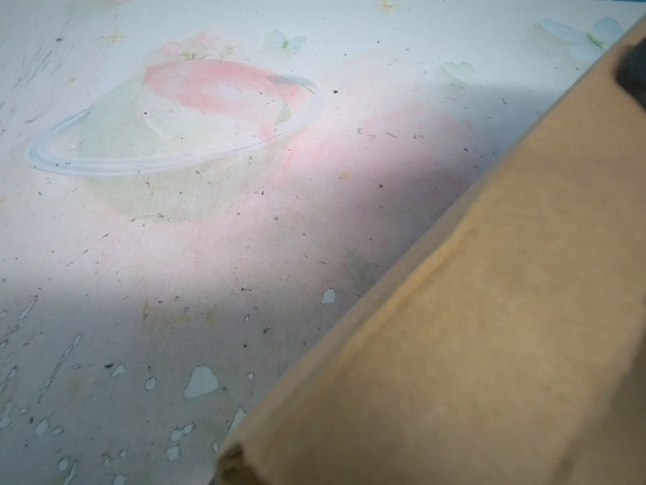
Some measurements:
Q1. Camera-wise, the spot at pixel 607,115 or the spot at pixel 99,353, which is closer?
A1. The spot at pixel 607,115

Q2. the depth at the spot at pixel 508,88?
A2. Around 32.9 centimeters

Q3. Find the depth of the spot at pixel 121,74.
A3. Around 28.5 centimeters

